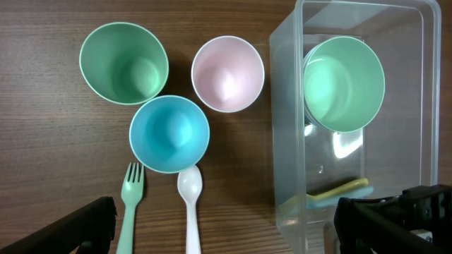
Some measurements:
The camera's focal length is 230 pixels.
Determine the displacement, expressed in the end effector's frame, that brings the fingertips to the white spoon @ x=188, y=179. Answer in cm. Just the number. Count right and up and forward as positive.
-5.0, -12.5, 17.3

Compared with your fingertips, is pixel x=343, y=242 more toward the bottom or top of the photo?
bottom

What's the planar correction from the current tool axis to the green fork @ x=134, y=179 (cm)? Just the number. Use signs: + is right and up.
-11.8, -11.7

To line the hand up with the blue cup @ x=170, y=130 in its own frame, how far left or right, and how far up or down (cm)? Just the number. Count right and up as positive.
-7.3, -6.4

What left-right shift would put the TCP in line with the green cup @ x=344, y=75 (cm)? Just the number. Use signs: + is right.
17.0

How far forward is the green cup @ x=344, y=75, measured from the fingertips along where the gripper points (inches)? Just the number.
10.2

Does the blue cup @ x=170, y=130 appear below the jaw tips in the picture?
no

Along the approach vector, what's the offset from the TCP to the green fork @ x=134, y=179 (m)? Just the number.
0.163

